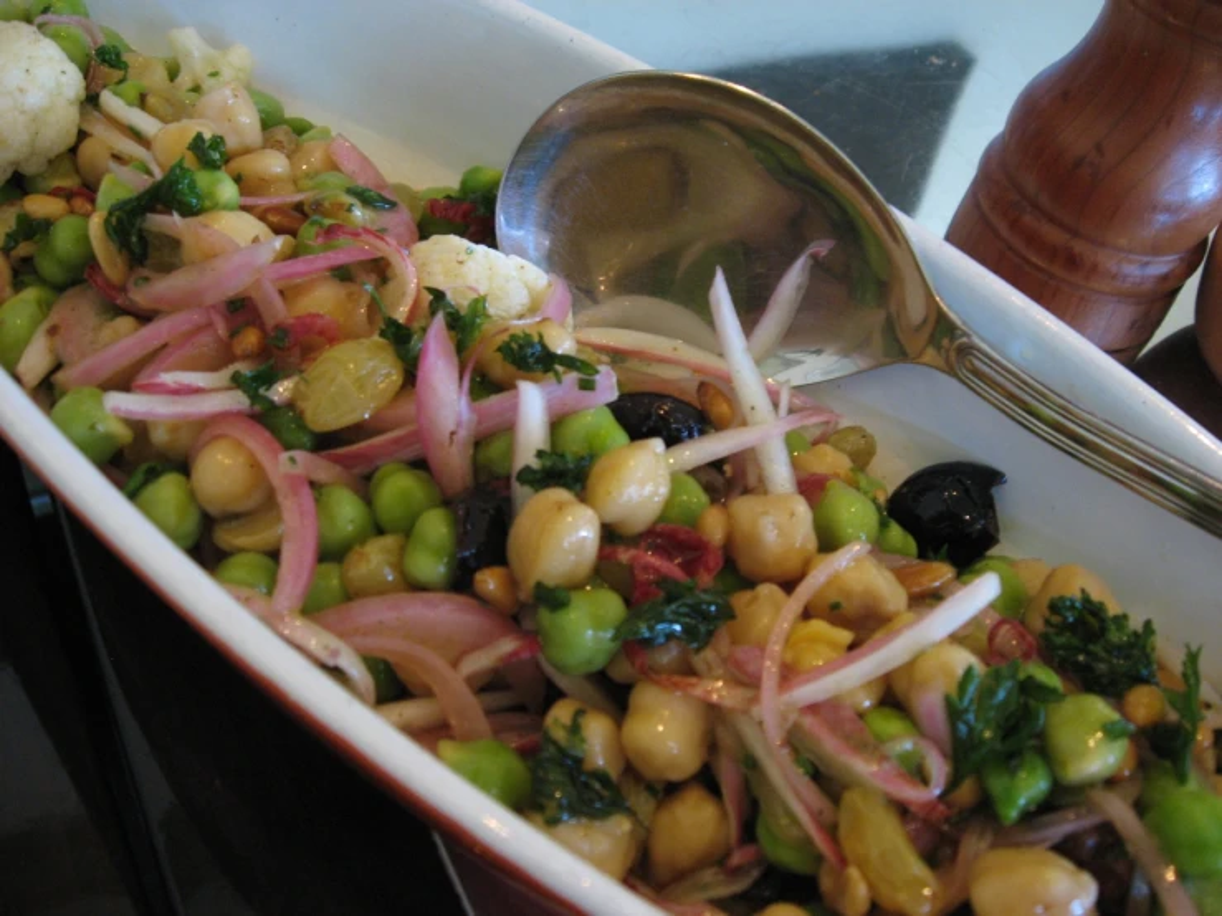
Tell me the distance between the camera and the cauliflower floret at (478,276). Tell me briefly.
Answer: 20.9 centimetres or so.
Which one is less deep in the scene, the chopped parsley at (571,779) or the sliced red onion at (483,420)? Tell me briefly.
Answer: That's the chopped parsley.
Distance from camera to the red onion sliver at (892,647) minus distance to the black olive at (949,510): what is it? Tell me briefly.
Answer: Estimated -3.1 centimetres.
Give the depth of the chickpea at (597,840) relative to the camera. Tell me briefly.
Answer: About 16.2 centimetres from the camera.
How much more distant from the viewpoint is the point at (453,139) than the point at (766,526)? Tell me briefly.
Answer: It's 7.4 centimetres deeper.
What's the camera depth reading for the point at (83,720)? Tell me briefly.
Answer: The camera is 19.2 centimetres from the point at (83,720).
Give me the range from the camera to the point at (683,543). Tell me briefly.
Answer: It's 18.5 centimetres away.
